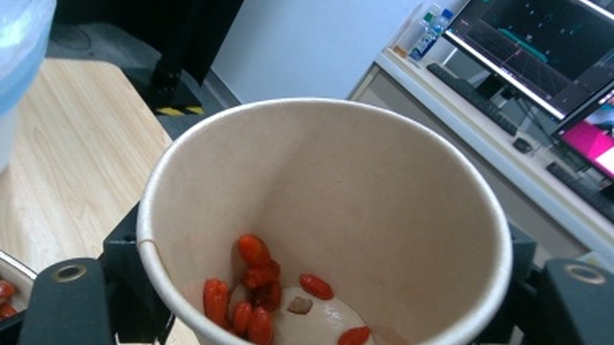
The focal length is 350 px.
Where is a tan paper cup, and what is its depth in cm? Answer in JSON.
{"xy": [318, 173], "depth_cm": 12.6}
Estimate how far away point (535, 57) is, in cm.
140.9
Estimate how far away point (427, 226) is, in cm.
9.3
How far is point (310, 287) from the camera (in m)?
0.145
